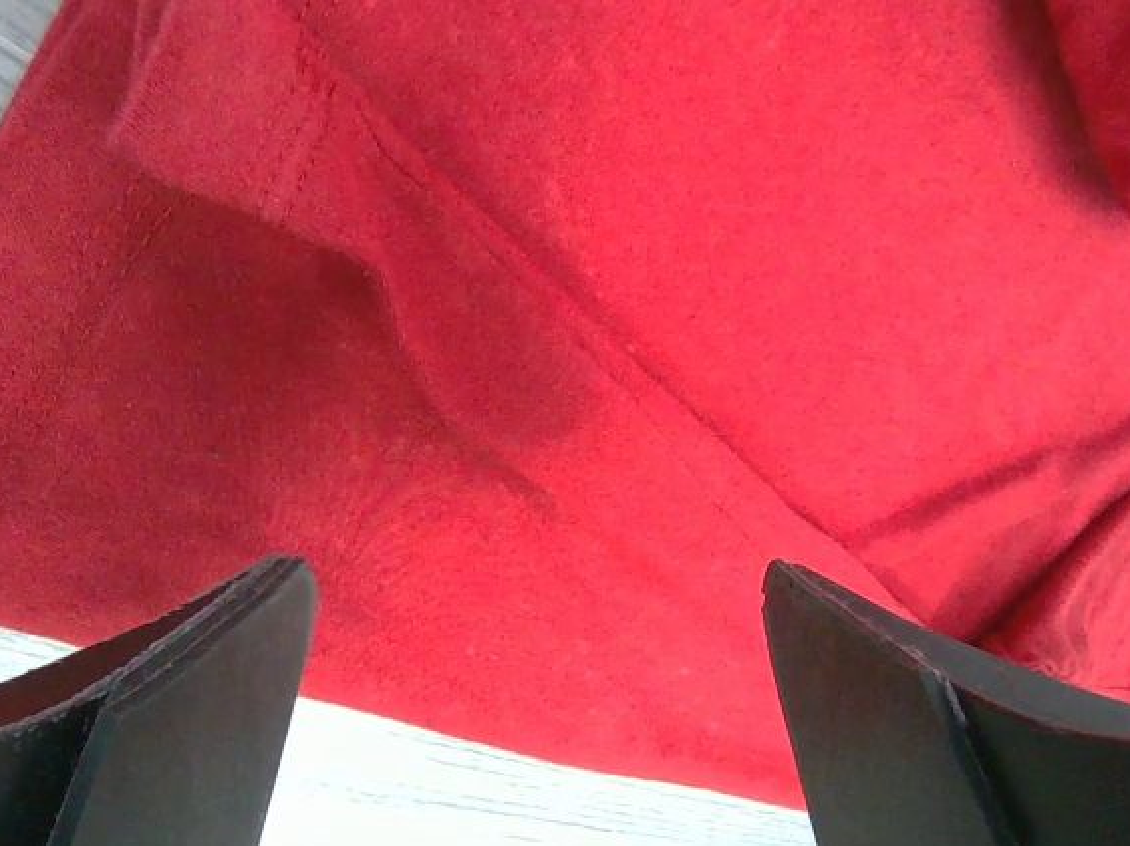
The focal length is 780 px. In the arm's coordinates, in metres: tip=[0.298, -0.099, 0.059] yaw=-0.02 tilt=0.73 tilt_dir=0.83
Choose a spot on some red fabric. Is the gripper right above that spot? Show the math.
Red fabric: at (541, 316)
Where the gripper would land: (438, 498)
Gap right in the image ≈ 0.027 m
Gap up in the image ≈ 0.042 m
Image right, in the arm's axes = (cos(yaw), sin(yaw)) = (cos(-0.02), sin(-0.02)) = (1.000, -0.020)
Image up, in the arm's axes = (-sin(yaw), cos(yaw)) = (0.020, 1.000)
Move = gap right × image right + gap up × image up = 0.027 × (1.000, -0.020) + 0.042 × (0.020, 1.000) = (0.028, 0.041) m
Goal = tip + move = (0.298, -0.099) + (0.028, 0.041) = (0.326, -0.058) m
Distance to move = √(0.028² + 0.041²) = 0.050 m
Lined up (within 0.02 m)? 0.050 ≥ 0.02, so no
